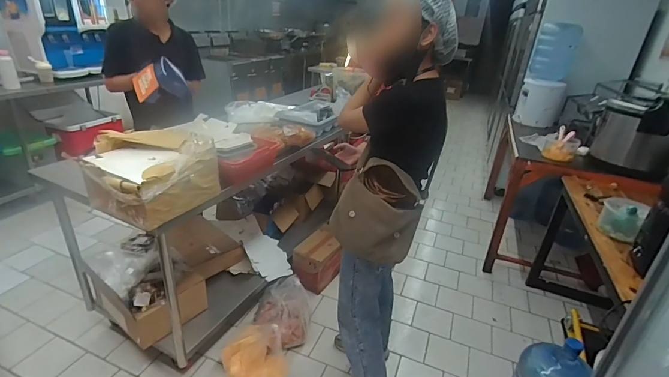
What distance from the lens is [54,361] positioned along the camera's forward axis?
153.6cm

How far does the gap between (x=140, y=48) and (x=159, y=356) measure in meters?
1.43

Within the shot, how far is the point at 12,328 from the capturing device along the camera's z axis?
64.95 inches

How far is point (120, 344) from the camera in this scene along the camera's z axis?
5.308ft

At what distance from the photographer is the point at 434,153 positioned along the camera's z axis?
45.13 inches

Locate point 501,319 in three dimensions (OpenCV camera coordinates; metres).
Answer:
(0.901, 0.704, 1.916)

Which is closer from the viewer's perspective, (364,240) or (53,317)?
(364,240)

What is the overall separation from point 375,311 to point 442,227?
66.92 inches

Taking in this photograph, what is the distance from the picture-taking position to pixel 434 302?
6.709 ft

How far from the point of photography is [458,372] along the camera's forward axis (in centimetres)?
162.4

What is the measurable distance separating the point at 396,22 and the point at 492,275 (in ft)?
5.73

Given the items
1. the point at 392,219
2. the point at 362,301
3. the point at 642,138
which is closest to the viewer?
the point at 392,219

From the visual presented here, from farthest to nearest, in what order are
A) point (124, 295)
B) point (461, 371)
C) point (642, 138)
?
point (642, 138) → point (461, 371) → point (124, 295)

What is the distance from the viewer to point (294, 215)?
2353 mm

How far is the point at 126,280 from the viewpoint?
148.8 cm

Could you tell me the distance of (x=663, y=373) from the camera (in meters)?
0.87

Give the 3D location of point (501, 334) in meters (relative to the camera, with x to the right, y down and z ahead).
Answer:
(0.868, 0.756, 1.846)

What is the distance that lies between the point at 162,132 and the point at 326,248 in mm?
1099

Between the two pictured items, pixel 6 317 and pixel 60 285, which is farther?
pixel 60 285

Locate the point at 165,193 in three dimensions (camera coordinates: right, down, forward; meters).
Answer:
(-0.507, 0.015, 1.063)

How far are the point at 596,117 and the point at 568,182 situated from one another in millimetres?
702

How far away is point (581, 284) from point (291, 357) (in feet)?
5.81

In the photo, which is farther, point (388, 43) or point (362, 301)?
point (362, 301)
